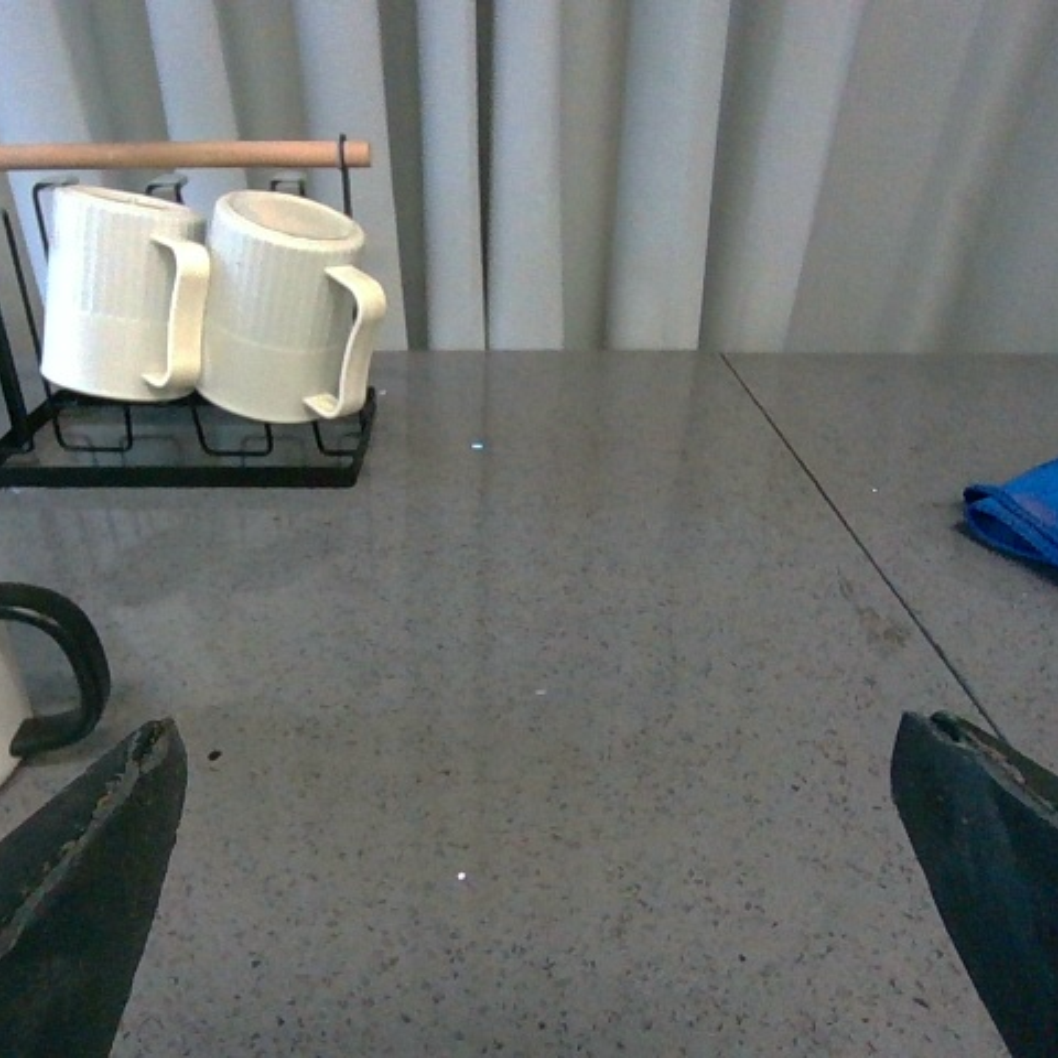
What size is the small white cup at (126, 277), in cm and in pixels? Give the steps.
True size ≈ 10.3 cm
Opposite edges: (118, 400), (133, 195)
Size in pixels = √((133 − 118)² + (400 − 195)²) = 206 px
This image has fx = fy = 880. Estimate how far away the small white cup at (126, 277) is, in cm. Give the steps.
Distance = focal length × true size ÷ size in pixels = 880 × 10.3 ÷ 206 = 44.0 cm
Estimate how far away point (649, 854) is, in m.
0.279
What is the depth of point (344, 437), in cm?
56.7
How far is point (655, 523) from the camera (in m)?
0.468
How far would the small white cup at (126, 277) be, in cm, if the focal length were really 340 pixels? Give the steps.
Distance = focal length × true size ÷ size in pixels = 340 × 10.3 ÷ 206 = 17.0 cm
